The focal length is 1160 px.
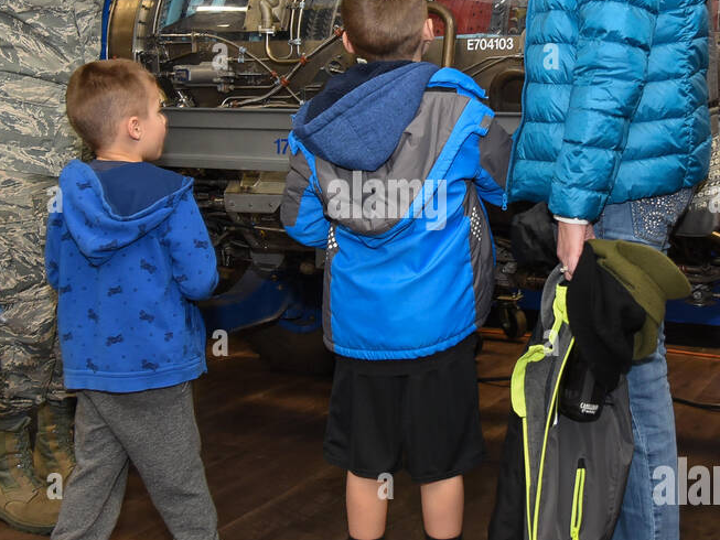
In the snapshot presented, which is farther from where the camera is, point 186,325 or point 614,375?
point 186,325

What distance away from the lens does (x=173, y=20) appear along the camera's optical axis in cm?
453

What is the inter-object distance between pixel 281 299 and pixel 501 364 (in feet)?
4.43

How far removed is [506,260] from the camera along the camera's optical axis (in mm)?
3810

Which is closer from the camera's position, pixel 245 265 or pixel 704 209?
pixel 704 209

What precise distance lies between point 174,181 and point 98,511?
34.3 inches

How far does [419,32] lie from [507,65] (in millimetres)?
947

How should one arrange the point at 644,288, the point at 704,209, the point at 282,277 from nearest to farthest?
the point at 644,288 → the point at 704,209 → the point at 282,277

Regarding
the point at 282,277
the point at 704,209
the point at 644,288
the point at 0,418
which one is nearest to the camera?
the point at 644,288

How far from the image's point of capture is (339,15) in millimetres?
4122

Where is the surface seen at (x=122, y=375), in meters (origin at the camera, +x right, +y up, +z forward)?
(-0.59, -0.26, 2.93)

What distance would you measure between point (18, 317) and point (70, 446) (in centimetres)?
57

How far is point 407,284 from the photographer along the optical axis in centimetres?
279

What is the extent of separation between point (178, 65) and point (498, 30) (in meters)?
1.33

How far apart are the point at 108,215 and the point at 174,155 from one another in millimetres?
1208

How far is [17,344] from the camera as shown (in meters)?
3.66

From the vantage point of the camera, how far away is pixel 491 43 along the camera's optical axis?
377cm

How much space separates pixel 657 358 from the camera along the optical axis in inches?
100

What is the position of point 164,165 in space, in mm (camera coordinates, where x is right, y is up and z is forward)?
(-683, 365, 4090)

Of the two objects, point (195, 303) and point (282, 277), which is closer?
point (195, 303)

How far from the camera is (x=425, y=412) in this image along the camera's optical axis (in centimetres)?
283

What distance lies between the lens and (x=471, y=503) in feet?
12.9

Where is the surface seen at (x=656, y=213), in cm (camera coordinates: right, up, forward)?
(66, 13, 257)
